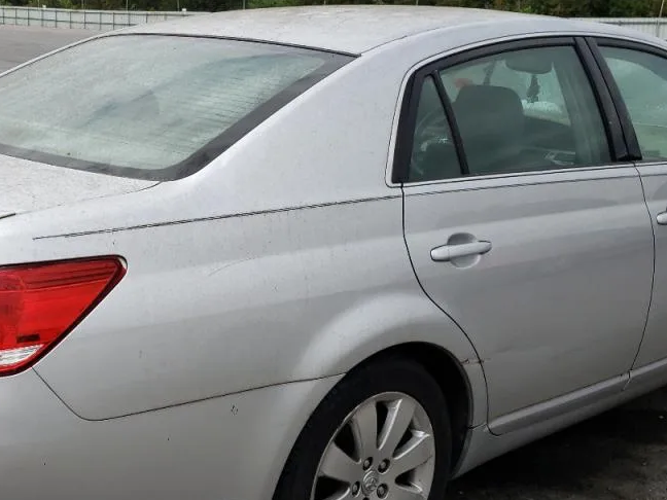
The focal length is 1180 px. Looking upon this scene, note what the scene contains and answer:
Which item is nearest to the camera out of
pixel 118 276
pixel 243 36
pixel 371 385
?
pixel 118 276

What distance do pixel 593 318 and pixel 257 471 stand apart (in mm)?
1379

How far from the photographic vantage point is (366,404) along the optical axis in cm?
295

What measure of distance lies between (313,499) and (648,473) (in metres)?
1.71

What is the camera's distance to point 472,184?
10.8 ft

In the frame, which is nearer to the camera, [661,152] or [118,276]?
[118,276]

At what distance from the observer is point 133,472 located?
8.23 feet

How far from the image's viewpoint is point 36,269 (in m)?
2.38

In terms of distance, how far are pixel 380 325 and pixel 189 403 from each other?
1.86 feet

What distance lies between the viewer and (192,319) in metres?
2.55

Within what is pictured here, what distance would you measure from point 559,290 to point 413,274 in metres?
0.65

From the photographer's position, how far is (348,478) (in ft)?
9.73

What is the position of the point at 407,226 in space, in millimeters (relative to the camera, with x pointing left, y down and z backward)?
(-187, -59, -3051)

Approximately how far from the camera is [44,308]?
2378 mm

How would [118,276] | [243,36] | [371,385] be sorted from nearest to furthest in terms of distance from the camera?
[118,276]
[371,385]
[243,36]

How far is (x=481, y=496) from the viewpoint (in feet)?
12.8

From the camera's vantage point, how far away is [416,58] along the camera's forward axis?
3.29 meters

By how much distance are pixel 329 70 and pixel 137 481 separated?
1217mm

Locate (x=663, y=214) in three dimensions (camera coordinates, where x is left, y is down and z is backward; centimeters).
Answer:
(-107, -11, -394)

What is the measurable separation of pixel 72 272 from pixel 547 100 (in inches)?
73.6

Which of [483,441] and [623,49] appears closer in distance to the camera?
[483,441]

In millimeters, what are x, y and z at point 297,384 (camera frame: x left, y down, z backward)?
(83, 311, -2737)
